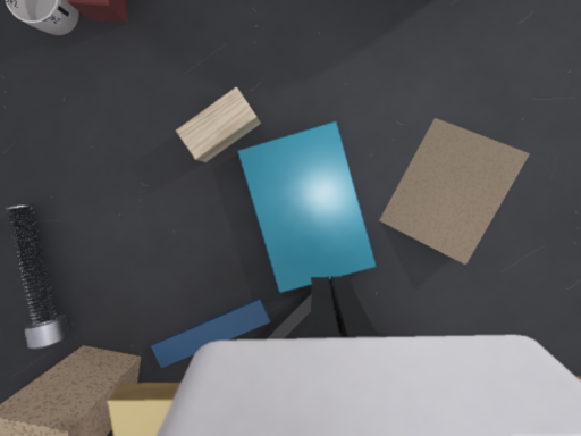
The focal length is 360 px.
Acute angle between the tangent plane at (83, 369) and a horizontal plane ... 90°
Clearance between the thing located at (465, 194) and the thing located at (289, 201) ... 15 millimetres
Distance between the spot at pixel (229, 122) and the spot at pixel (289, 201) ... 78 millimetres
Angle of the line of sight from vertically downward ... 5°
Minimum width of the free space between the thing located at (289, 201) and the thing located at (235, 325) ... 20 millimetres
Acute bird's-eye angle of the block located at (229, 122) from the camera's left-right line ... 34°
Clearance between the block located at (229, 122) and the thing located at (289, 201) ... 10 millimetres
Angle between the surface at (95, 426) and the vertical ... 0°
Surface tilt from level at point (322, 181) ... 0°
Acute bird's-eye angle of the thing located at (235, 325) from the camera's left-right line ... 24°
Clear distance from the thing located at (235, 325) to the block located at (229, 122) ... 128 millimetres
